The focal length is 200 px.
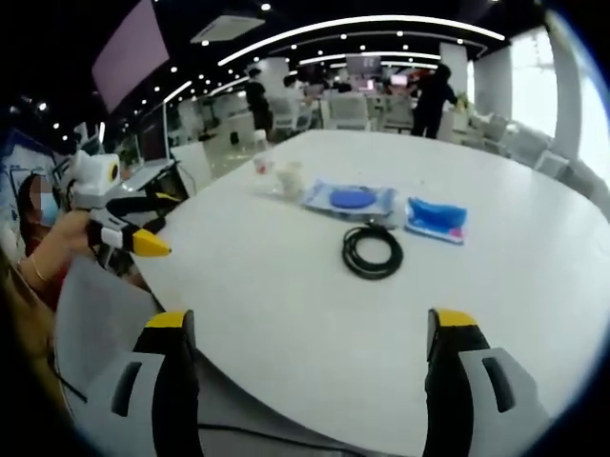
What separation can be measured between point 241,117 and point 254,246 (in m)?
5.001

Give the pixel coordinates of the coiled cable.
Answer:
(372, 252)

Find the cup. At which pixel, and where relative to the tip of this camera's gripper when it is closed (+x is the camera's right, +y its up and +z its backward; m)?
[289,178], offset (-0.057, 0.166, -0.342)

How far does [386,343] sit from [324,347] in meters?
0.078

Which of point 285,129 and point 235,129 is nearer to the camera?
point 285,129

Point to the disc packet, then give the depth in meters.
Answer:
(350,200), 0.444 meters

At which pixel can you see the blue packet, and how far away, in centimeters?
(437,217), 34.2 centimeters

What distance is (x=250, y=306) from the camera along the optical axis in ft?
0.916

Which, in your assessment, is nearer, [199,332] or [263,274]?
[199,332]

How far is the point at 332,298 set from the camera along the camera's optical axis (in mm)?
274

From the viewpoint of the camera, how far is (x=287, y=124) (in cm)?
282.2

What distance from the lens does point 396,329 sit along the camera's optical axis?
8.54 inches

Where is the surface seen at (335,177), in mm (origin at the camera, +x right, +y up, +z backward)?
(80, 140, -581)

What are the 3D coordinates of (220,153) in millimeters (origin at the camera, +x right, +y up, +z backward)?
(-2092, 1697, -4274)

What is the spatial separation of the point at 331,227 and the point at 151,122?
0.845 metres

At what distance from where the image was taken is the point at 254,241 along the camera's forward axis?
40.0 centimetres

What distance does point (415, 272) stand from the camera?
11.11 inches

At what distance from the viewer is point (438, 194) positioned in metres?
0.442

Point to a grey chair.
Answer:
[105, 314]

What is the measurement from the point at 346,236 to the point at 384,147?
2.011 feet

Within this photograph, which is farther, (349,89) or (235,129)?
(235,129)

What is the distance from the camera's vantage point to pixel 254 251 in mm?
375
